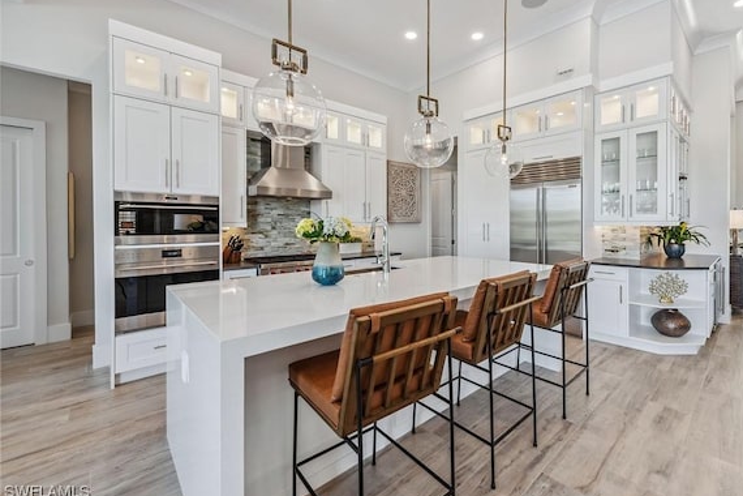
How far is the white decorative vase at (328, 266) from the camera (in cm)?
212.1
